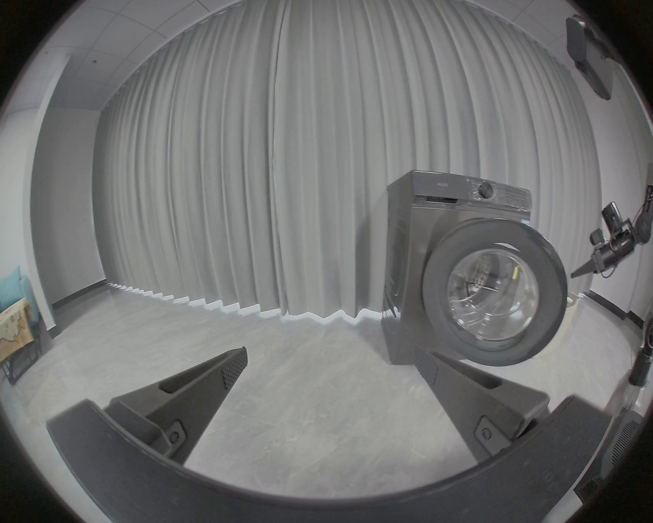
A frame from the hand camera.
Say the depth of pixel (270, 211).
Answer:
~103.5 cm.
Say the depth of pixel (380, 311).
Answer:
~113.8 cm.
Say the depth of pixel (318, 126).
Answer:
~82.8 cm.
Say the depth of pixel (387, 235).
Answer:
~95.5 cm.
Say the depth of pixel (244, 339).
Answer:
~95.5 cm.
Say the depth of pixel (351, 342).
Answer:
~93.4 cm.
